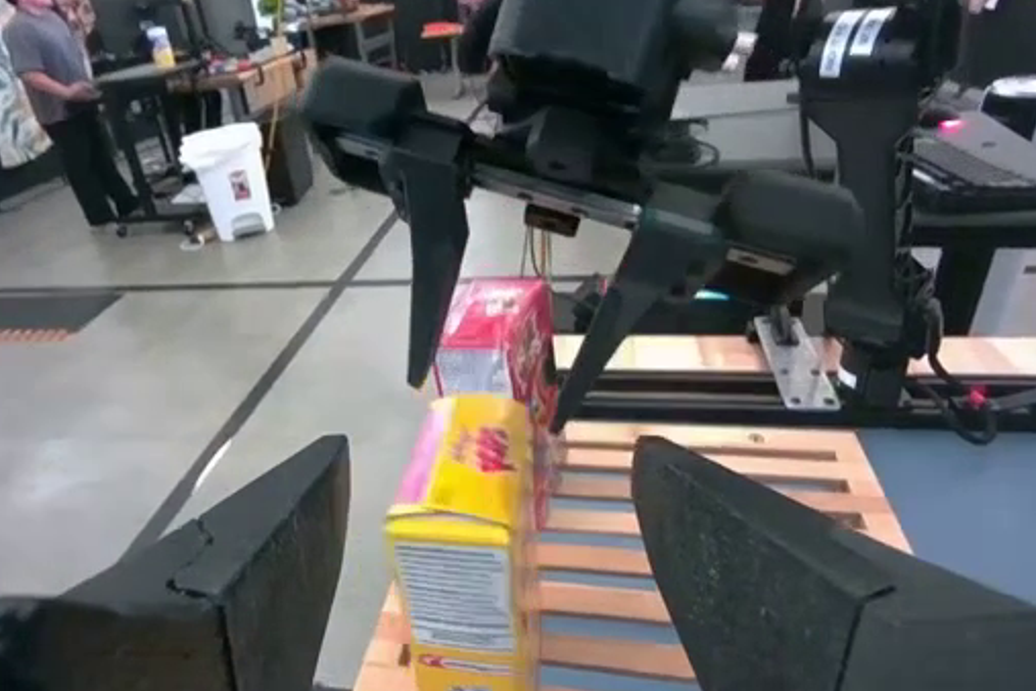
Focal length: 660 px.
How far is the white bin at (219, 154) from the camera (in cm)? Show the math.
True span ≈ 63.3 cm
Opposite edges: (216, 130), (240, 236)
Span in pixels = √((240 − 216)² + (236 − 130)²) = 109 px
Distance = focal length × true span / span in pixels = 660 × 63.3 / 109 = 383.3 cm
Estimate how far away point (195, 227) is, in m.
4.221
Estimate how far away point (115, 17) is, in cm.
393.2
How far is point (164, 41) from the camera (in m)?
4.046
